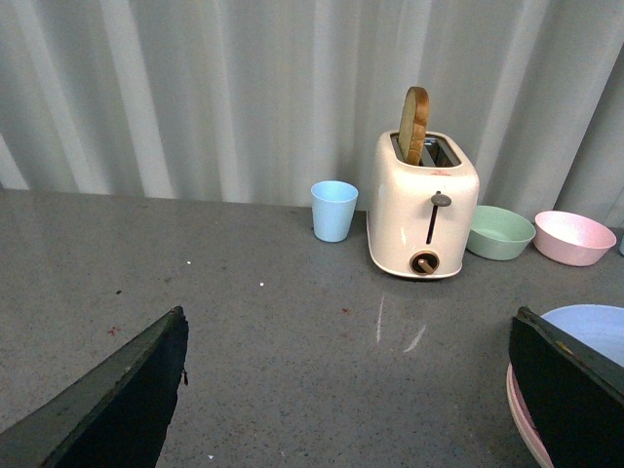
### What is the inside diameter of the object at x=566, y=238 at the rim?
11.8 centimeters.

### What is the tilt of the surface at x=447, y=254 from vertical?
1 degree.

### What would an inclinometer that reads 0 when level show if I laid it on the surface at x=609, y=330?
64 degrees.

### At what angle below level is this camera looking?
30 degrees.

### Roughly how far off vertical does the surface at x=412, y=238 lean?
0 degrees.

